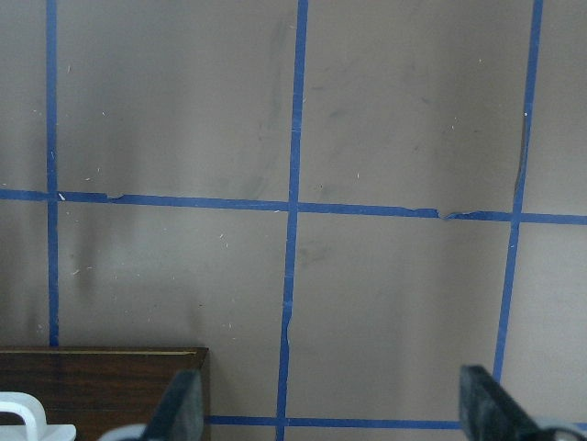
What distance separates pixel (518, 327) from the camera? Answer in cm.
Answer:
46.7 cm
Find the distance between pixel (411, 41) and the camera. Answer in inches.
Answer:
16.7 in
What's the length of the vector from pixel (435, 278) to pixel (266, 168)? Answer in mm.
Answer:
214 mm
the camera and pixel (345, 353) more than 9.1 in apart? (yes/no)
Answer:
yes
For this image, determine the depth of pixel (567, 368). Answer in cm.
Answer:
47.6 cm
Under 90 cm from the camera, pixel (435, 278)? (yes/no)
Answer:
yes
